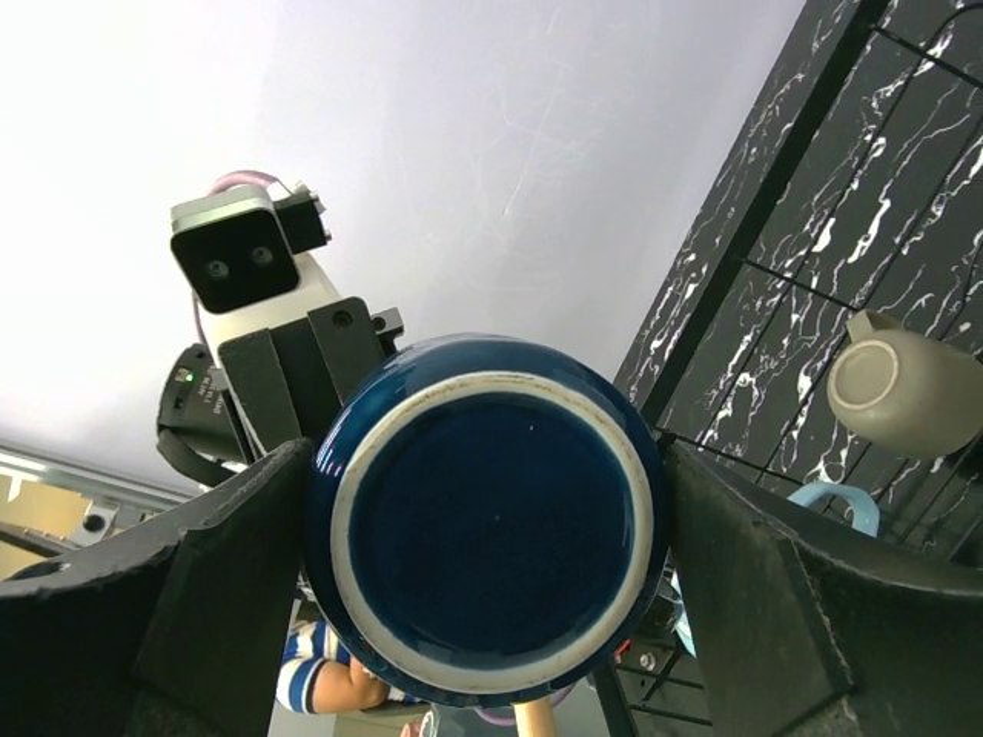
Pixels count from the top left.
1. If the camera-carrying gripper advances 5 cm, do the fingertips stop short of the point even with the light blue mug seen at (865,510)?
A. Yes
B. No
A. Yes
2. Depth from the camera, the light blue mug seen at (865,510) as reference: is the dark navy mug seen at (486,536) farther or closer?
A. closer
B. farther
A. closer
3. On the image's horizontal axis, does the beige mug seen at (906,390) fall left or right of the dark navy mug seen at (486,536)?
A. left
B. right
B. right
4. Horizontally in the frame, is the hand to the right or left of the light blue mug seen at (865,510)?
A. right
B. left
B. left
5. From where the camera sits, is the beige mug seen at (906,390) farther or closer than the dark navy mug seen at (486,536)?
A. closer
B. farther
B. farther
6. If you start at the beige mug seen at (906,390) and move toward the light blue mug seen at (865,510) in the picture, do you go down or up?
A. down
B. up
A. down
